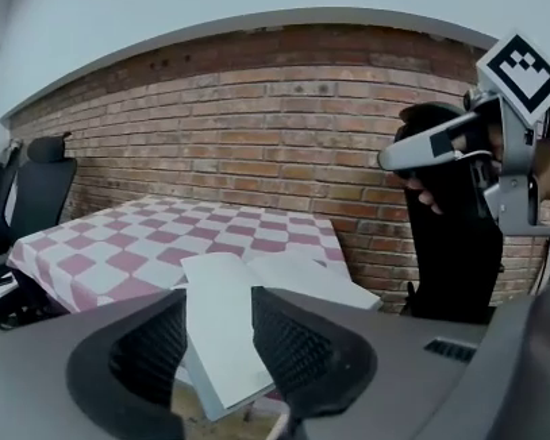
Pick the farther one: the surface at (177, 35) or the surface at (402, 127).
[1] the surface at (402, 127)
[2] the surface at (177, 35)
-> [2] the surface at (177, 35)
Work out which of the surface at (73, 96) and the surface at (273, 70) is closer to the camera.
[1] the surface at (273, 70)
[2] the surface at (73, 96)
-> [1] the surface at (273, 70)
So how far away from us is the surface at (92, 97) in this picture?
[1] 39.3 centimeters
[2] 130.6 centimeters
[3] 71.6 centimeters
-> [3] 71.6 centimeters
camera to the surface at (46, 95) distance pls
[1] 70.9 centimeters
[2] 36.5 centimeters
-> [1] 70.9 centimeters
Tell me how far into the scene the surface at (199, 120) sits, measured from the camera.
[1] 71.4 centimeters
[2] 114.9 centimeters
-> [1] 71.4 centimeters
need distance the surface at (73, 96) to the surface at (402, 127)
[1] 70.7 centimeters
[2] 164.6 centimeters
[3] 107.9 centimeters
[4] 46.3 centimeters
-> [2] 164.6 centimeters
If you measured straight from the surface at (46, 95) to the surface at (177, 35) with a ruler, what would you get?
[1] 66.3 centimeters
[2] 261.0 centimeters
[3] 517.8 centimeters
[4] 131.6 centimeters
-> [4] 131.6 centimeters
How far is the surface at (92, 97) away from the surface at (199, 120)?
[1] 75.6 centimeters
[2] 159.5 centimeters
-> [1] 75.6 centimeters
